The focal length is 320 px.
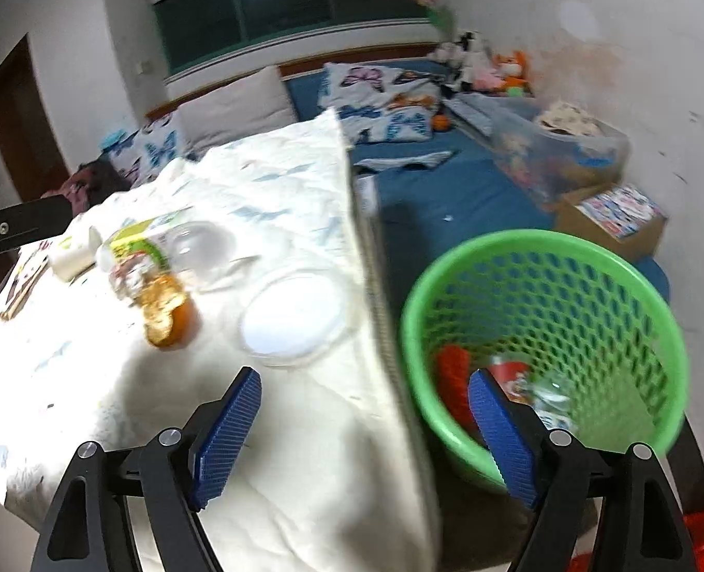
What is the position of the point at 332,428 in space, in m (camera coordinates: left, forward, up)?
(0.011, 0.165, -0.079)

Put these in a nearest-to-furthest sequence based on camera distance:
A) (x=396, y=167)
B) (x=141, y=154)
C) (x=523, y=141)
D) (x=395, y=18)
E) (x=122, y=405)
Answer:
(x=122, y=405) < (x=523, y=141) < (x=396, y=167) < (x=141, y=154) < (x=395, y=18)

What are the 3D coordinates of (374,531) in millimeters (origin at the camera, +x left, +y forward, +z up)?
(-10, 120, -119)

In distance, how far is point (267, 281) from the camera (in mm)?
264

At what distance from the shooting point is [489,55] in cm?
113.4

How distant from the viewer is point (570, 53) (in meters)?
0.655

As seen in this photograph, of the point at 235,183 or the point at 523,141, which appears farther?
the point at 523,141

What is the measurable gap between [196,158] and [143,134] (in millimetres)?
384

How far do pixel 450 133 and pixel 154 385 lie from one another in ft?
4.934

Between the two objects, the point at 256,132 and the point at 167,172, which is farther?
the point at 256,132

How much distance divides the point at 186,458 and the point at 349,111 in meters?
1.579

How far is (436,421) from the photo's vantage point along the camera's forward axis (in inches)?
7.43

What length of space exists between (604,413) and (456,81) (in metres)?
1.532

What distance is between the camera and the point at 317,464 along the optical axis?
151mm

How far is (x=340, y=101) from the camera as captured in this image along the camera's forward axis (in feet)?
4.473

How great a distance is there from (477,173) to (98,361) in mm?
1088

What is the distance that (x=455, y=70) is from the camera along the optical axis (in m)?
1.283

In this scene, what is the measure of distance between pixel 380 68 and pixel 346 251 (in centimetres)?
148.4

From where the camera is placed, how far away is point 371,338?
205mm

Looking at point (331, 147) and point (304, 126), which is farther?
point (304, 126)

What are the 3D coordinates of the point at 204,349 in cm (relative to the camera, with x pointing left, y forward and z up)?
(11.3, 22.2, -4.8)

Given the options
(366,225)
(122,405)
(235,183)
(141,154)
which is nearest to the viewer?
(122,405)

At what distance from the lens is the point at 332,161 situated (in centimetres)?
42.5
